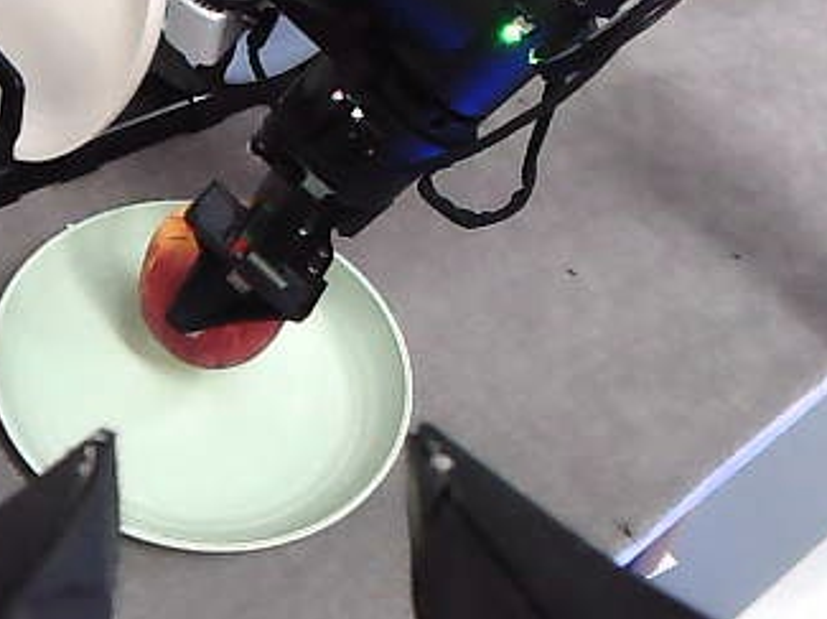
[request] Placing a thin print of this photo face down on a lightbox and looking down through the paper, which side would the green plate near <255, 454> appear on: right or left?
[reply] right
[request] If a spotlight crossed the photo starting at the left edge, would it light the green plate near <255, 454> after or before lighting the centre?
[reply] before
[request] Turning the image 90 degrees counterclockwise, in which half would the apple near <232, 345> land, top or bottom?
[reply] bottom
